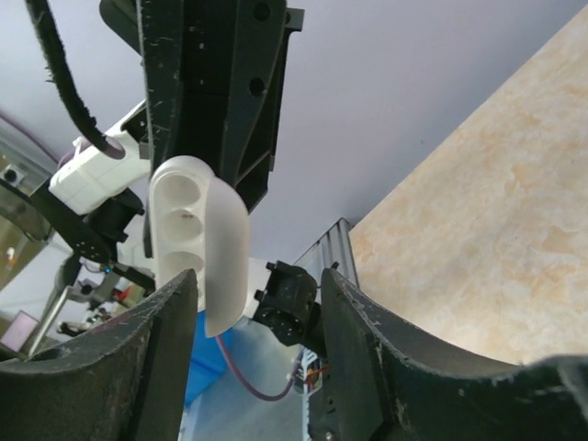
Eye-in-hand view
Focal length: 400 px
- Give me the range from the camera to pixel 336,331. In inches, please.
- 4.3 in or so.
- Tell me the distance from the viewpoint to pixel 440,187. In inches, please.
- The depth is 24.0 in.
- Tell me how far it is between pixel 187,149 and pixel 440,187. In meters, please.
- They're about 0.489 m apart.
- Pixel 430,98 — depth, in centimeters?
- Close to 70.4 cm.
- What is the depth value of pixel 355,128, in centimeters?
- Close to 73.1 cm.
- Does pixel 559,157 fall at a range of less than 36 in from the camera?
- Yes
